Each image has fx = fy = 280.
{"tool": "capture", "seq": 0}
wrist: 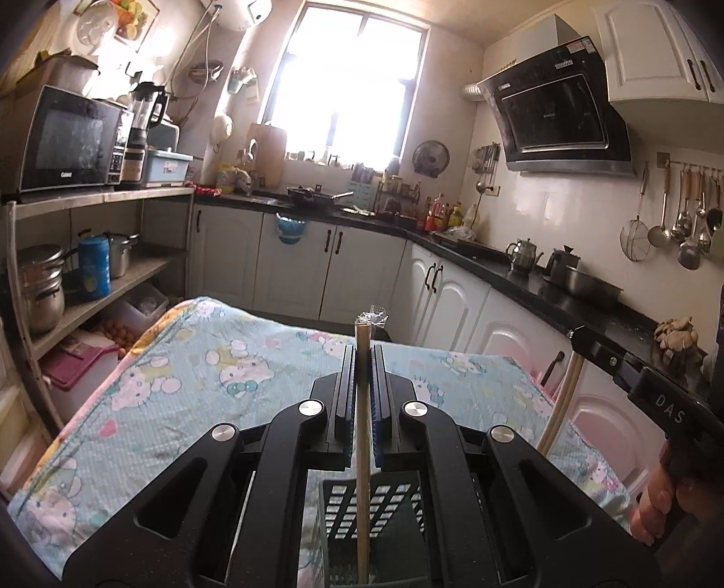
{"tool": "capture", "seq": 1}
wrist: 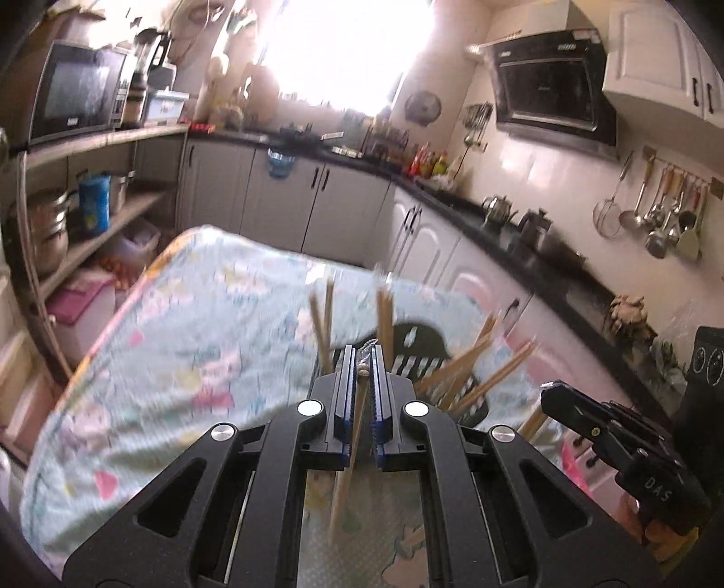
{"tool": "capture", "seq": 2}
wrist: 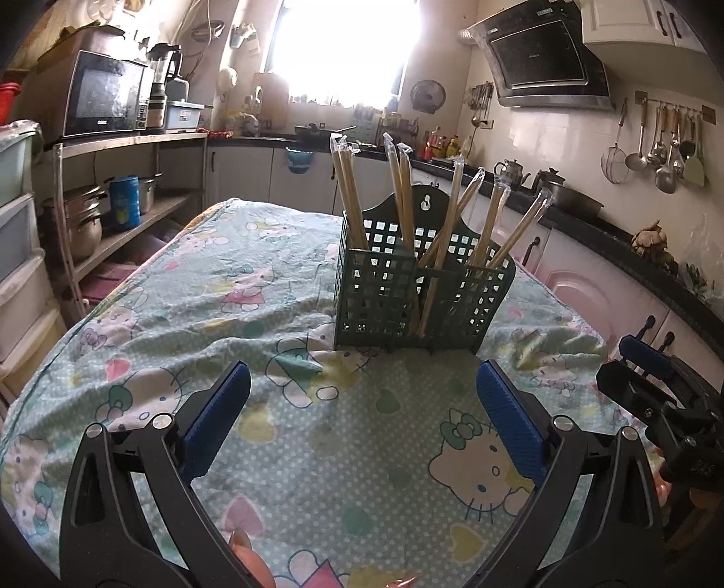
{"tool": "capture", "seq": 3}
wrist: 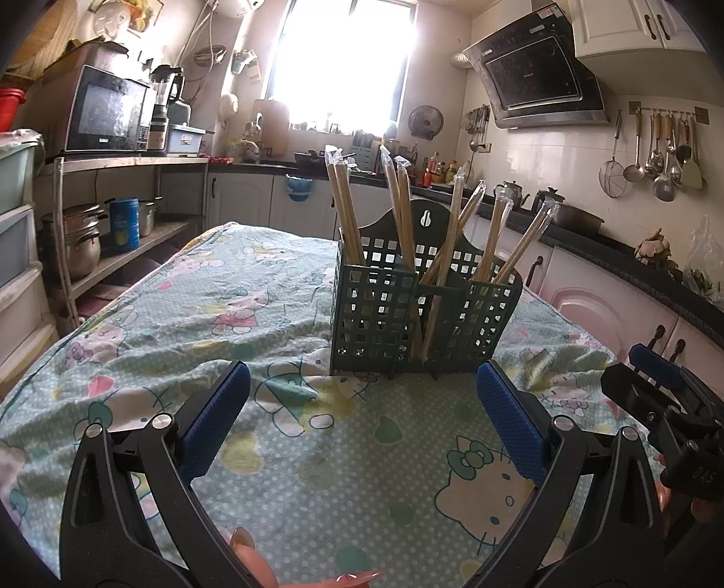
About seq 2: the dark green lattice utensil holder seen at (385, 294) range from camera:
256mm
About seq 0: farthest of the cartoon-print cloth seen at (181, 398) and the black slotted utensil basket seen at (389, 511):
the cartoon-print cloth
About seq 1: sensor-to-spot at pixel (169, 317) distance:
350mm
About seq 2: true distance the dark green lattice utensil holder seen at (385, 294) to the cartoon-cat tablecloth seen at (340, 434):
130mm
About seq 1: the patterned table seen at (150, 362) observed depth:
275mm
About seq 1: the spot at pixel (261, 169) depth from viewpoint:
1406mm
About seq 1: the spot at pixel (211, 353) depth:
332mm
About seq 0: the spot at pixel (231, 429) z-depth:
65mm
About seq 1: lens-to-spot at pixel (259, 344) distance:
380mm
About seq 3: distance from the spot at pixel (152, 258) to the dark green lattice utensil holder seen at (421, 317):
1328mm
